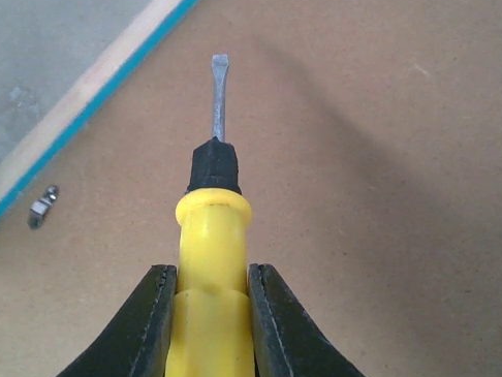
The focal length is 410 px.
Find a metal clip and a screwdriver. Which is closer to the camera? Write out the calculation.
Metal clip: at (40, 207), depth: about 21.3 cm
Screwdriver: at (211, 351), depth: about 7.7 cm
Compare the depths: 7.7 < 21.3
Answer: screwdriver
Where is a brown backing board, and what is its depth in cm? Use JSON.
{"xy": [378, 35], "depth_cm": 18.8}
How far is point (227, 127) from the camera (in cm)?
19.5
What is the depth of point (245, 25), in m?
0.208
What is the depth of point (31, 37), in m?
0.253
